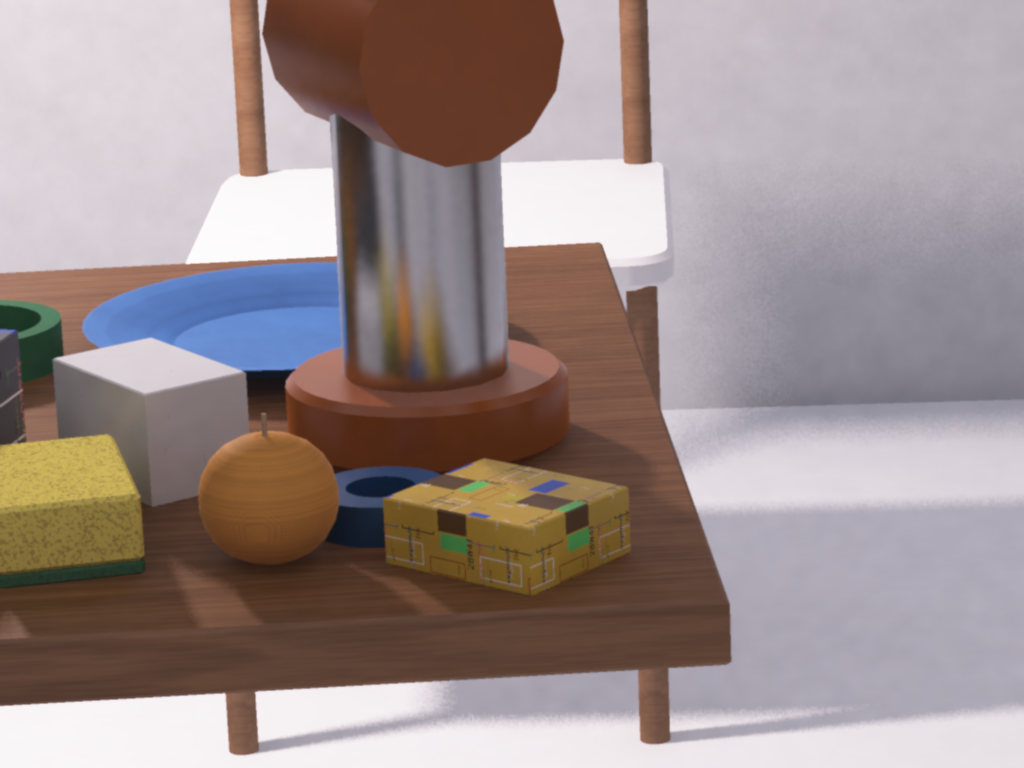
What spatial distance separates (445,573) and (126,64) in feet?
9.171

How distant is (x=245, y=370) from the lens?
190.6 cm

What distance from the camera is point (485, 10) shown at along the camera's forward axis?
1.702 meters

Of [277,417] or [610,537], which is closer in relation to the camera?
[610,537]

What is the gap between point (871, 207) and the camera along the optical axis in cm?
434.7

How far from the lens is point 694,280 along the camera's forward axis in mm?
4377

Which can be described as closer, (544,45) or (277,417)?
(544,45)

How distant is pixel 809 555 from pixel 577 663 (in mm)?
2332

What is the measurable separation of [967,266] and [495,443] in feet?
8.799

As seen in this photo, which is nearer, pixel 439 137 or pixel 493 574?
pixel 493 574

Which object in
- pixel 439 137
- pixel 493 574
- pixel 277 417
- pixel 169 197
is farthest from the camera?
pixel 169 197

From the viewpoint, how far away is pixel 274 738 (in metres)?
3.424

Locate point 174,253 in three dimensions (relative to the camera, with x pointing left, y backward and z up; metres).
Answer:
(0.402, -4.385, 0.156)

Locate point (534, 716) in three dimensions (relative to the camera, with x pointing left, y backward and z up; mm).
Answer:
(-21, -3453, -312)

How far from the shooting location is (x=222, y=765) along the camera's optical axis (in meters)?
3.364

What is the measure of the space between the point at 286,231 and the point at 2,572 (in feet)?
5.917

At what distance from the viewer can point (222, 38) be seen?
431.3cm

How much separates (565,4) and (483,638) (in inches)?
109.84

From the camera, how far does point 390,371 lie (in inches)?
69.24

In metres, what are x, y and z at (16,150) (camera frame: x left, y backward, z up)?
(0.587, -4.356, 0.277)

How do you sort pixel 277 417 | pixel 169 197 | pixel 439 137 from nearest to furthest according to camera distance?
pixel 439 137 → pixel 277 417 → pixel 169 197

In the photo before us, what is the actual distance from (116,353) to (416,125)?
0.193 m

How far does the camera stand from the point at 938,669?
3.532 m
